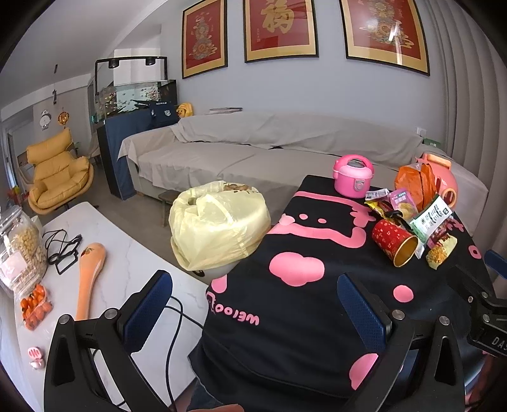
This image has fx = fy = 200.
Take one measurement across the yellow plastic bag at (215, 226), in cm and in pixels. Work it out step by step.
True span ≈ 25.3 cm
Edge pixels: (172, 248), (265, 202)
Span in the image = sqrt((265 - 172)^2 + (248 - 202)^2) = 104 px
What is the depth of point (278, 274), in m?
0.30
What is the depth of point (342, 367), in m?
0.16
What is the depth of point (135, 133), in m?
1.61
